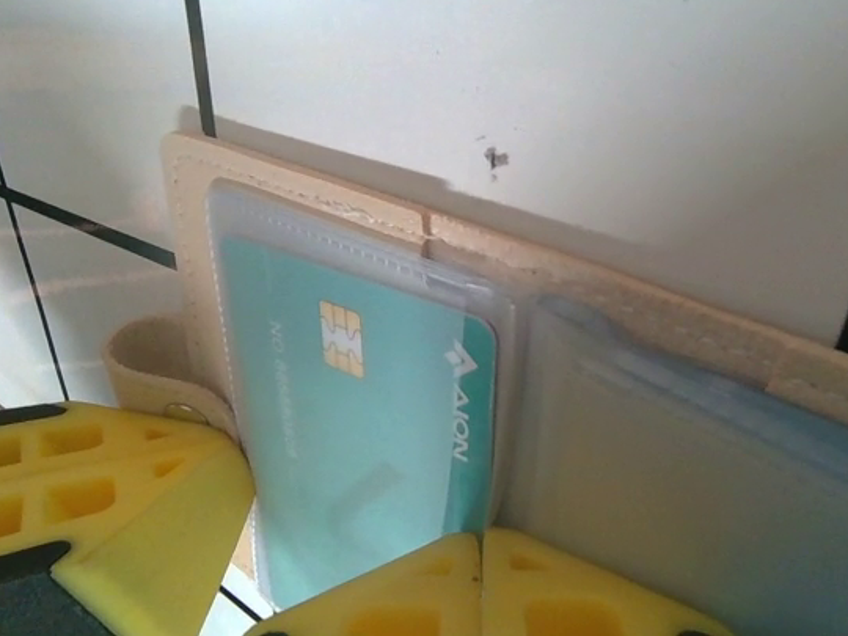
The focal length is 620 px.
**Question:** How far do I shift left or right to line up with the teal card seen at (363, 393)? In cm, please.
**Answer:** 1.8 left

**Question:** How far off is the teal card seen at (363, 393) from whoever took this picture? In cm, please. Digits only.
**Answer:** 9.5

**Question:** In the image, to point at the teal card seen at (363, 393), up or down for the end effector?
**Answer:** up

